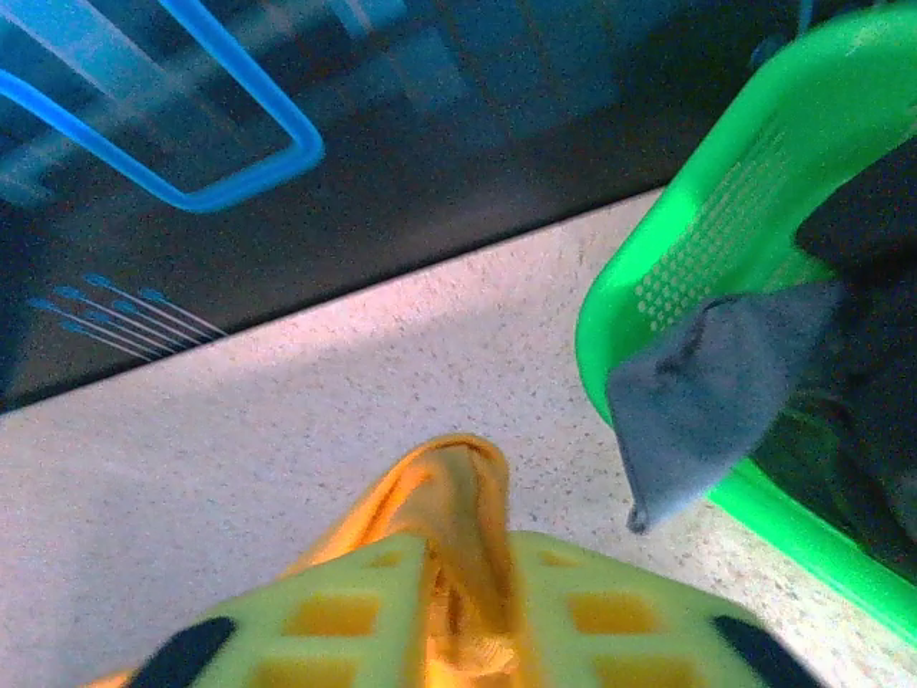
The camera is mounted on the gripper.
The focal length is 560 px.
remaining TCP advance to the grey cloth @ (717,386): 17.1 cm
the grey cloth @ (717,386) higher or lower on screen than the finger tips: higher
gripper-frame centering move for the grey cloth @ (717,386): 12.4 cm to the right and 6.5 cm down
